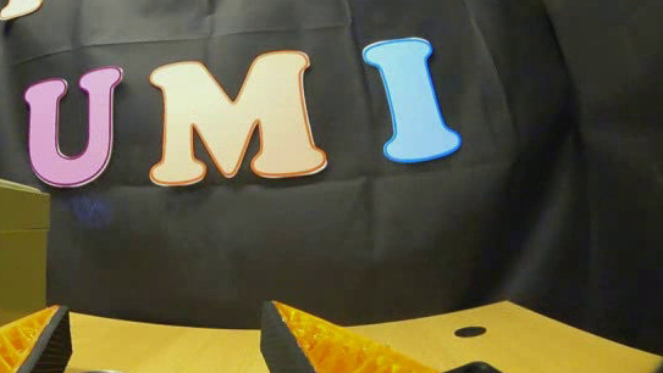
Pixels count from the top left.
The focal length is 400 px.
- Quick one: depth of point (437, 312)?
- It's 778 millimeters away.
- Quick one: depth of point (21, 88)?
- It's 765 millimeters away.
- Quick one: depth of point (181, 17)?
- It's 824 millimeters away.
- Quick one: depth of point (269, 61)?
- It's 817 millimeters away.
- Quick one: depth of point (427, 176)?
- It's 802 millimeters away.
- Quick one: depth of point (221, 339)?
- It's 700 millimeters away.
